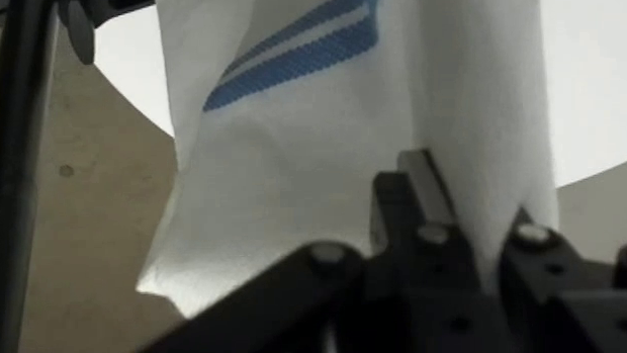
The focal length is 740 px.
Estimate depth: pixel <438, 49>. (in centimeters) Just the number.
15.1
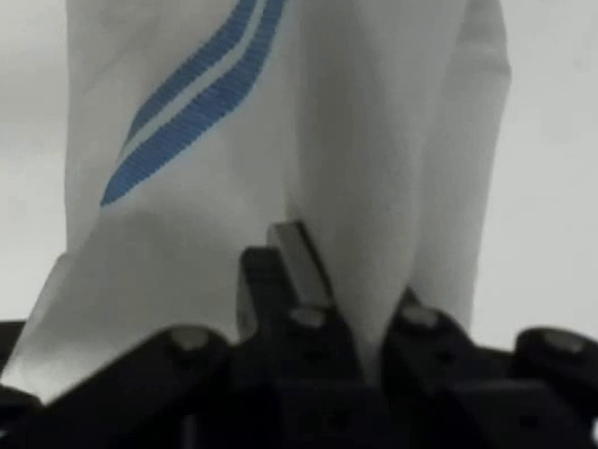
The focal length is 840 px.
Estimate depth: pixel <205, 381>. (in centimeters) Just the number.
11.4
